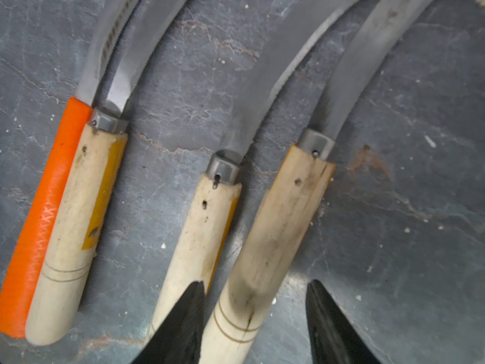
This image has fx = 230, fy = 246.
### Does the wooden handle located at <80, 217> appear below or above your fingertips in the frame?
Above

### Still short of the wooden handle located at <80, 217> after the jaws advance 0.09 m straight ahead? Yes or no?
No

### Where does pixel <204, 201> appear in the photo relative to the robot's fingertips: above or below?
Above

